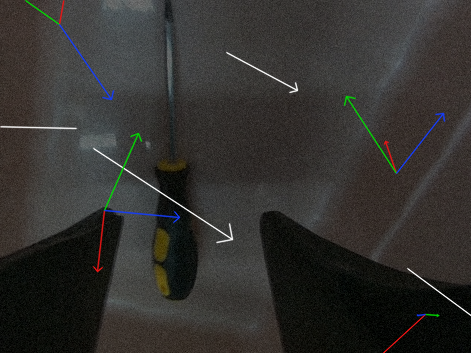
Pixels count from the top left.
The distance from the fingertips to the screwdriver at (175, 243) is 0.024 metres.
